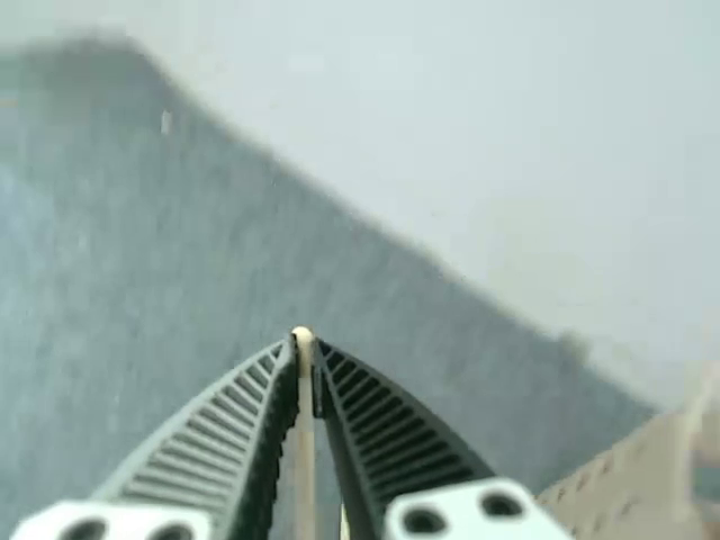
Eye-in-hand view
(1) Is the surface at <581, 53> more remote from the camera than the surface at <424, 435>? Answer yes or no.
Solution: Yes.
(2) Checking: how far is the surface at <404, 514> from my camera right now in cm? Roughly is fine.
Solution: Looks like 7 cm.
(3) How far is the surface at <502, 422> from me, looking through this camera in cm? Roughly is fine.
Solution: Looks like 32 cm.
